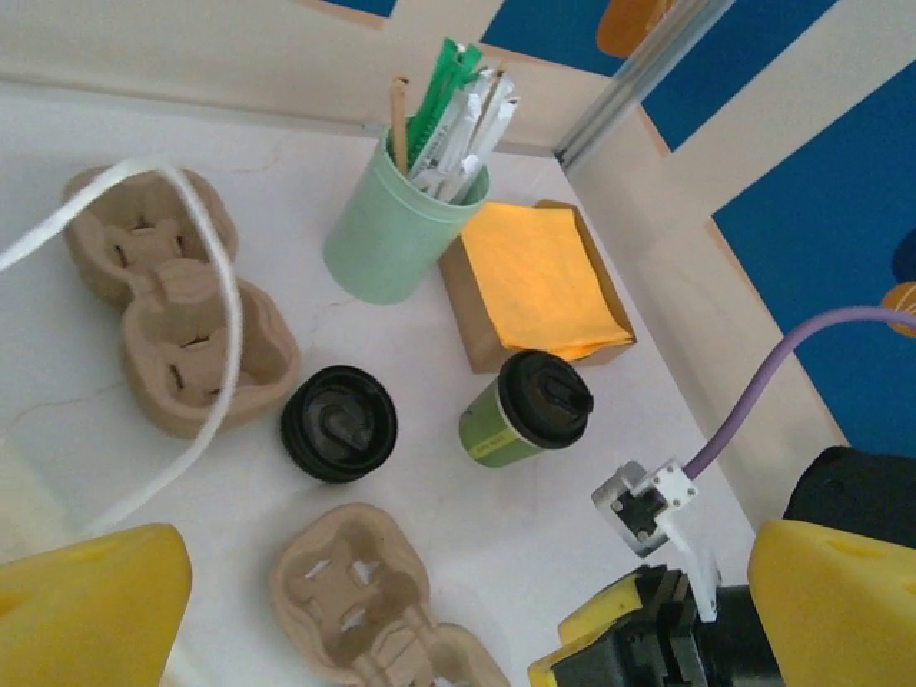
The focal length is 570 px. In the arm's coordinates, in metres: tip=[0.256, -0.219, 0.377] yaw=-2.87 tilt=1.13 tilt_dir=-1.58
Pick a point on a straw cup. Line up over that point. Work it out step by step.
Straw cup: at (388, 229)
Where the gripper would land: (182, 680)
Gap right in the image ≈ 0.069 m
Gap up in the image ≈ 0.335 m
Image right, in the arm's axes = (cos(yaw), sin(yaw)) = (cos(-2.87), sin(-2.87)) = (-0.963, -0.268)
Image up, in the arm's axes = (-sin(yaw), cos(yaw)) = (0.268, -0.963)
Move = gap right × image right + gap up × image up = 0.069 × (-0.963, -0.268) + 0.335 × (0.268, -0.963) = (0.023, -0.341) m
Goal = tip + move = (0.256, -0.219) + (0.023, -0.341) = (0.279, -0.560) m
Length of the move = √(0.023² + (-0.341)²) = 0.342 m
Lined up before moving (within 0.02 m)? 0.342 ≥ 0.02, so no
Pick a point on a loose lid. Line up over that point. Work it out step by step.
Loose lid: at (338, 424)
Where the gripper would land: (182, 680)
Gap right in the image ≈ 0.069 m
Gap up in the image ≈ 0.182 m
Image right, in the arm's axes = (cos(yaw), sin(yaw)) = (cos(-2.87), sin(-2.87)) = (-0.963, -0.268)
Image up, in the arm's axes = (-sin(yaw), cos(yaw)) = (0.268, -0.963)
Move = gap right × image right + gap up × image up = 0.069 × (-0.963, -0.268) + 0.182 × (0.268, -0.963) = (-0.018, -0.194) m
Goal = tip + move = (0.256, -0.219) + (-0.018, -0.194) = (0.238, -0.413) m
Length of the move = √((-0.018)² + (-0.194)²) = 0.195 m
Lined up before moving (within 0.02 m)? 0.195 ≥ 0.02, so no
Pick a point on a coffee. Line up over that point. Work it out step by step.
Coffee: at (523, 408)
Where the gripper would land: (182, 680)
Gap right in the image ≈ 0.192 m
Gap up in the image ≈ 0.187 m
Image right, in the arm's axes = (cos(yaw), sin(yaw)) = (cos(-2.87), sin(-2.87)) = (-0.963, -0.268)
Image up, in the arm's axes = (-sin(yaw), cos(yaw)) = (0.268, -0.963)
Move = gap right × image right + gap up × image up = 0.192 × (-0.963, -0.268) + 0.187 × (0.268, -0.963) = (-0.135, -0.232) m
Goal = tip + move = (0.256, -0.219) + (-0.135, -0.232) = (0.121, -0.451) m
Length of the move = √((-0.135)² + (-0.232)²) = 0.268 m
Lined up before moving (within 0.02 m)? 0.268 ≥ 0.02, so no
